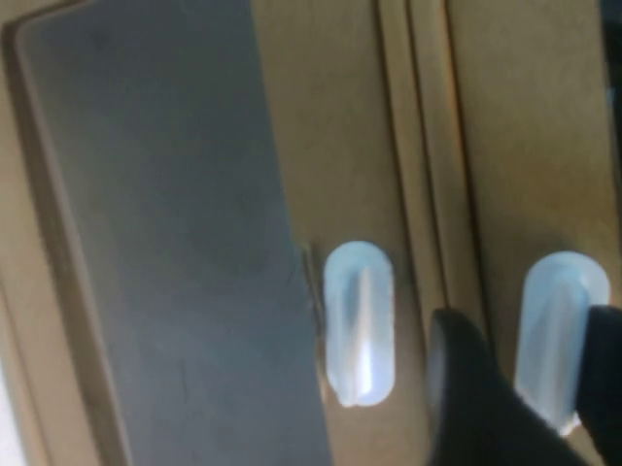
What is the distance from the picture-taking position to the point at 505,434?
70 mm

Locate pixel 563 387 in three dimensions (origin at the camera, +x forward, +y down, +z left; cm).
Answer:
(11.3, 2.8, -5.0)

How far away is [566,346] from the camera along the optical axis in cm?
11.2

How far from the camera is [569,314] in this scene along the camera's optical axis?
11.1 cm

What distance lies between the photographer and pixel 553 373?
0.113 metres

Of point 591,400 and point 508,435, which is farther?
point 591,400

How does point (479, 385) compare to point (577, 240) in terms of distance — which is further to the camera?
point (577, 240)

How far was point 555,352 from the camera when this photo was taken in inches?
4.42

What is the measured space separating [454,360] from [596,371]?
0.037 meters

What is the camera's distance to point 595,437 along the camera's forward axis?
11.1cm

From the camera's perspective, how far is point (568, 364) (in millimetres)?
112

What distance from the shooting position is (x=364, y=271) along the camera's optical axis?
0.121m

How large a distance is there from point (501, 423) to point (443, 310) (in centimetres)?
4.3

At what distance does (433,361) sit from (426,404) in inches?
0.82

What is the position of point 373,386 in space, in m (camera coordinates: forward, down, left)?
(0.126, 0.032, -0.015)

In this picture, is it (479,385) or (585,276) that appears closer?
(479,385)

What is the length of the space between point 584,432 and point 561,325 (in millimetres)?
23

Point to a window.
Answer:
(166, 244)
